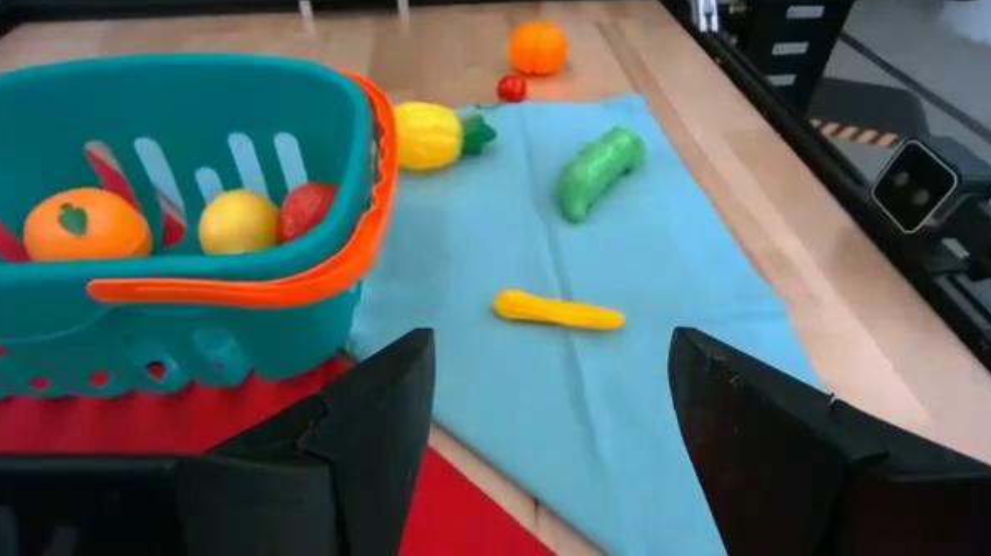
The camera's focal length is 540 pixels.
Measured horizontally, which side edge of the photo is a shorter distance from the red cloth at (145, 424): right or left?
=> Left.
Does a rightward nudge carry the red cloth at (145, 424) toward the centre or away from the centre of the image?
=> Toward the centre.
